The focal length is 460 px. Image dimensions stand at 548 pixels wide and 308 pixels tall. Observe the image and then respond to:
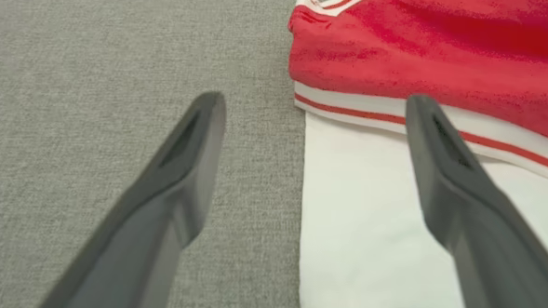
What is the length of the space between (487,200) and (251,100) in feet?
0.534

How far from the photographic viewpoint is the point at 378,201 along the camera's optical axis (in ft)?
0.619

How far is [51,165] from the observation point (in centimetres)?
20.5

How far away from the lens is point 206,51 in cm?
25.2

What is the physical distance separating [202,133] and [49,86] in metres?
0.180

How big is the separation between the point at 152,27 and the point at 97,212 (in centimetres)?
12.6

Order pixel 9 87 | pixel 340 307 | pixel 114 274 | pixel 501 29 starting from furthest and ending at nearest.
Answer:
pixel 9 87 → pixel 501 29 → pixel 340 307 → pixel 114 274

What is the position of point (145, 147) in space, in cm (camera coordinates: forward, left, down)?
(21.0, 5.7, -0.4)

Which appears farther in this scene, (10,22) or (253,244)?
(10,22)

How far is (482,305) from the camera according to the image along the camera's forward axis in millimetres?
67

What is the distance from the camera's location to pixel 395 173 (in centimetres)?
19.6

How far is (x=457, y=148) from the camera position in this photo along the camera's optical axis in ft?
0.283

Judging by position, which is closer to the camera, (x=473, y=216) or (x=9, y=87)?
(x=473, y=216)

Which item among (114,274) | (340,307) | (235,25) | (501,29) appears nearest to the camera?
(114,274)

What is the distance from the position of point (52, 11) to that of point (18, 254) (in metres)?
0.171

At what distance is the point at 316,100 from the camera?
0.212 m

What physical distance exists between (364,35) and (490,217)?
145 millimetres

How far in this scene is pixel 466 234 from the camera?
7.4 cm

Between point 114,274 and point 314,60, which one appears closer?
point 114,274

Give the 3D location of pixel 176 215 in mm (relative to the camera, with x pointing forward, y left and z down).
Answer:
(82, 17, 10)

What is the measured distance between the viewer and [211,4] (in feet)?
0.935

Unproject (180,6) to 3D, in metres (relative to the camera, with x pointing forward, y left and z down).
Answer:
(0.284, 0.059, -0.095)
